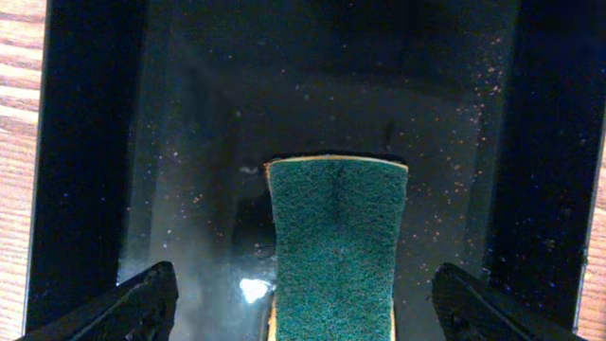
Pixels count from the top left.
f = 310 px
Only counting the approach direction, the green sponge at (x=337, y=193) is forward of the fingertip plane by 47 millimeters.
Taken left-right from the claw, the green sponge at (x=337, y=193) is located 15 millimeters right.
